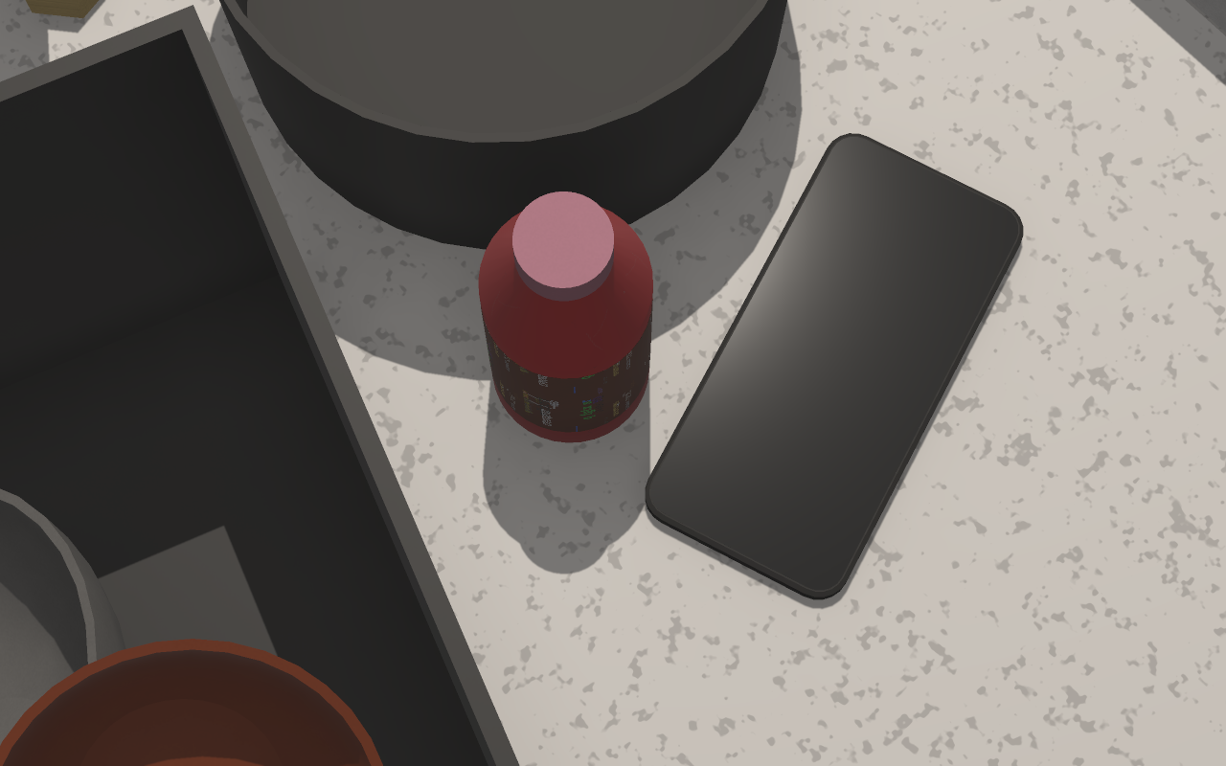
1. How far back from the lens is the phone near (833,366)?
92.1 centimetres.
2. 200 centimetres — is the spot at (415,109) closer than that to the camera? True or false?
True.
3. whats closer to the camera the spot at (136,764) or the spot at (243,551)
The spot at (136,764).
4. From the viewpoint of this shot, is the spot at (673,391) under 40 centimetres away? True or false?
False.
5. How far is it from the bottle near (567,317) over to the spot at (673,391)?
12.1 centimetres.
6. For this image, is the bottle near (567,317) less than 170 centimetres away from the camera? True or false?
True.
